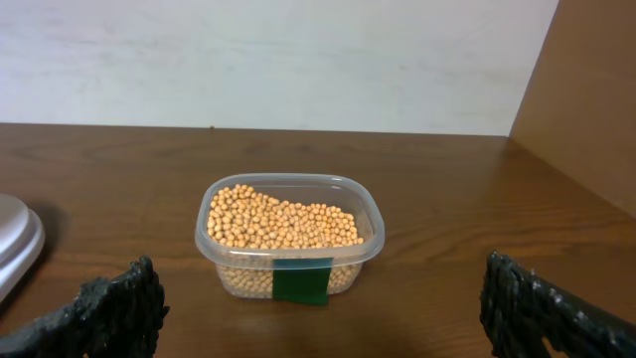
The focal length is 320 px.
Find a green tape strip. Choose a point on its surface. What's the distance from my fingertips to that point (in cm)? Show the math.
Where the fingertips would meet: pixel (314, 295), depth ~ 9.5 cm
Green tape strip: pixel (300, 281), depth ~ 26.4 cm
Forward = object depth - fingertip depth = 26.4 - 9.5 = 16.9 cm
Right of the fingertips ~ -1.2 cm
Down from the fingertips ~ 5.1 cm
Straight-line distance = sqrt(forward**2 + right**2 + down**2) = sqrt(16.9**2 + (-1.2)**2 + 5.1**2) = 17.7 cm
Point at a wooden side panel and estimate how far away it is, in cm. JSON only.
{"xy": [586, 110], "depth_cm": 53.2}
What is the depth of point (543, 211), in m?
0.46
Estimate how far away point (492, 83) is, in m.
0.64
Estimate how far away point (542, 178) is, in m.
0.54
